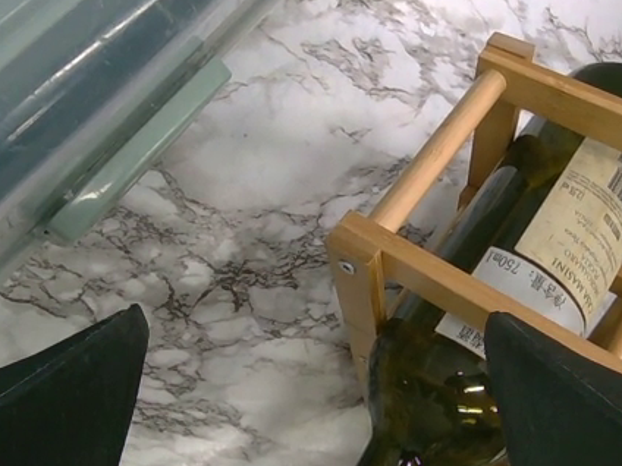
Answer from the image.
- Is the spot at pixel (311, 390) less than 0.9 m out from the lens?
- yes
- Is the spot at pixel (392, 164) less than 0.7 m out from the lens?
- yes
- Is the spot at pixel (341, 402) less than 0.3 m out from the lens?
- no
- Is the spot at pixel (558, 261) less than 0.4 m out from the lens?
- yes
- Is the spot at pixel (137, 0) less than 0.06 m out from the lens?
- no
